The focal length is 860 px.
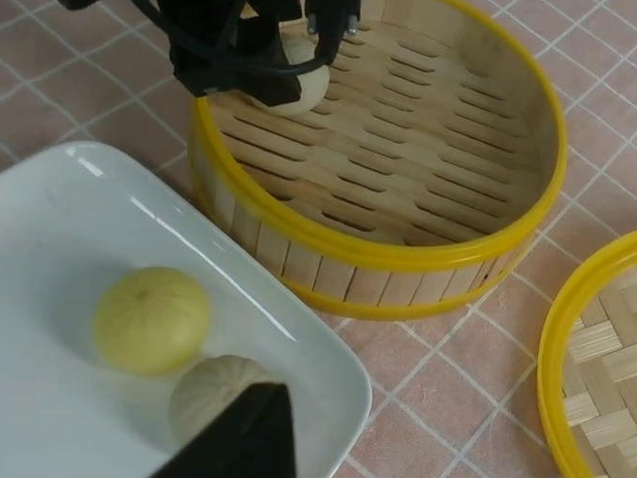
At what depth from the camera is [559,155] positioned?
0.49 metres

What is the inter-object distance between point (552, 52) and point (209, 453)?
0.60 m

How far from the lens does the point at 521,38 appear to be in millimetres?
647

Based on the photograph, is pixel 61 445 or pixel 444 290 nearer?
pixel 61 445

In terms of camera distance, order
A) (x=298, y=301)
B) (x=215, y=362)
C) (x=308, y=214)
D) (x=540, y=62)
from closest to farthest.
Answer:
1. (x=215, y=362)
2. (x=298, y=301)
3. (x=308, y=214)
4. (x=540, y=62)

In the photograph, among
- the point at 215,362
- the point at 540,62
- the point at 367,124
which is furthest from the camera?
the point at 540,62

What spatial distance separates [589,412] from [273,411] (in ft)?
1.32

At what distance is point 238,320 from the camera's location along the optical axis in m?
0.47

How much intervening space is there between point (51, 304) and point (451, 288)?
0.689 feet

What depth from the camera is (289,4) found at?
42.7 centimetres

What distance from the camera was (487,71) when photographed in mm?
569

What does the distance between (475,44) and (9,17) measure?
30.0 cm

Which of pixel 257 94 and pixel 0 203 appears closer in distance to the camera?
pixel 257 94

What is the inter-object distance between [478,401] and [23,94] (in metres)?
0.33

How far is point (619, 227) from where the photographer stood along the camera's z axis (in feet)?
1.82

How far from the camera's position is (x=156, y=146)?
53.9 centimetres

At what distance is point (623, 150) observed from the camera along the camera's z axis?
1.958 ft

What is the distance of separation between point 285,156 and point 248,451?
42.7cm

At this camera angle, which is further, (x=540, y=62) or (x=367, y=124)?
(x=540, y=62)

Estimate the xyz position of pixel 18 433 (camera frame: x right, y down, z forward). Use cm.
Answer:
(-13.8, 9.1, 43.0)

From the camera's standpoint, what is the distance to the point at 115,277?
18.90 inches

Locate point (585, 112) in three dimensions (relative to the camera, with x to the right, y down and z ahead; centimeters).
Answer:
(19.6, -9.4, 61.4)

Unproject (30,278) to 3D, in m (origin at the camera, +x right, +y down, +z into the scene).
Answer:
(-0.148, 0.020, 0.475)
